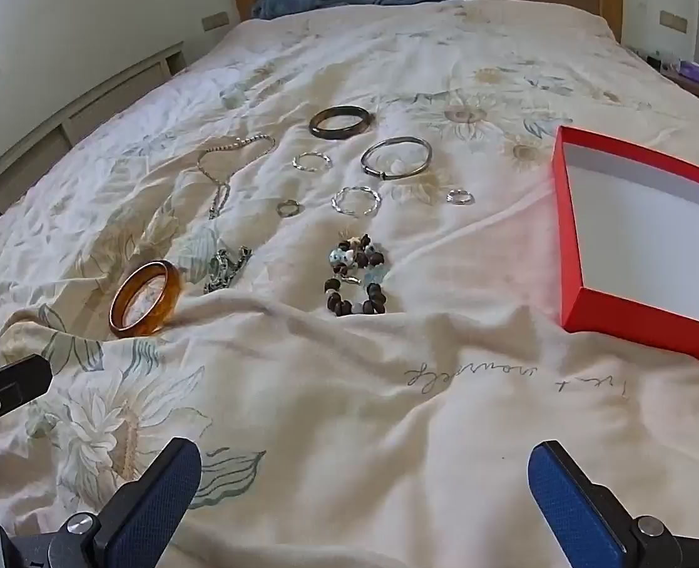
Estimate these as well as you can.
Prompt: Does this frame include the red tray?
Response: Yes

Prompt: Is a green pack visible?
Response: No

